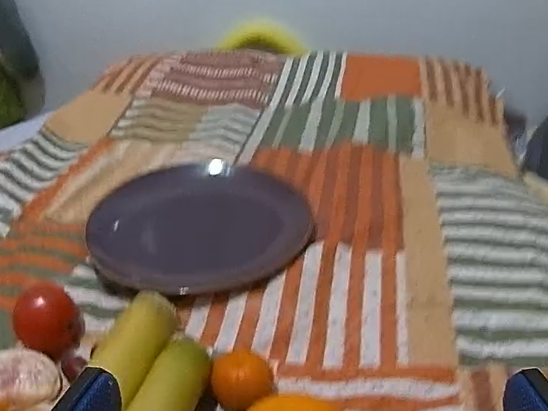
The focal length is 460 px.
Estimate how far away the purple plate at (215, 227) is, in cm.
38.3
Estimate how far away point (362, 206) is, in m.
0.410
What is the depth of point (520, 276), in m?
0.335
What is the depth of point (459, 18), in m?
1.250
